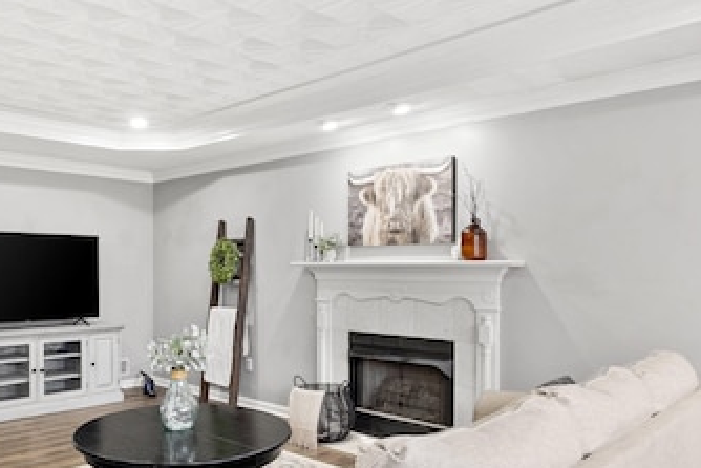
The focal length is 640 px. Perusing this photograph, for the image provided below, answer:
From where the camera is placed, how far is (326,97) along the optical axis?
441cm

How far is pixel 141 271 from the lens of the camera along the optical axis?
668 cm

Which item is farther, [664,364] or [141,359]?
[141,359]

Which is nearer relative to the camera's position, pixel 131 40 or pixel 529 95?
pixel 131 40

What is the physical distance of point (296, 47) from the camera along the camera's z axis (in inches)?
140

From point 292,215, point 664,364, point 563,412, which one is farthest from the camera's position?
point 292,215

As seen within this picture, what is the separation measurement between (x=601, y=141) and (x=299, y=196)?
2.42m

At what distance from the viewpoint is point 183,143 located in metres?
5.57

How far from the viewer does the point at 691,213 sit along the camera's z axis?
3.59m

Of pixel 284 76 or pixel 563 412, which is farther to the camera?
pixel 284 76

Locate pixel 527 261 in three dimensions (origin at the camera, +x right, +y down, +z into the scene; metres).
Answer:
(1.08, 0.18, 4.17)

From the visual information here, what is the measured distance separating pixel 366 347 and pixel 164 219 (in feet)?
9.59

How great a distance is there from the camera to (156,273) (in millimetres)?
6762

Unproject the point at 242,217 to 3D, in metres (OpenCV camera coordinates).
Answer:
(-1.02, -0.15, 5.93)

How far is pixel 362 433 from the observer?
4.87 m

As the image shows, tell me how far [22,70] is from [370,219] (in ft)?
8.41

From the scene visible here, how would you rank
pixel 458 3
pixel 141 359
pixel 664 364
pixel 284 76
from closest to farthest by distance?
pixel 664 364
pixel 458 3
pixel 284 76
pixel 141 359

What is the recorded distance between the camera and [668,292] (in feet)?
11.9

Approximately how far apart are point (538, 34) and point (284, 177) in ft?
8.72

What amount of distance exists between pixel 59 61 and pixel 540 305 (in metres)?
3.20

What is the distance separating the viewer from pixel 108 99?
4.42m

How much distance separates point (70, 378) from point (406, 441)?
16.9 ft

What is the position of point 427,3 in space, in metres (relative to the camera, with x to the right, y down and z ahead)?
(0.32, -1.03, 3.07)
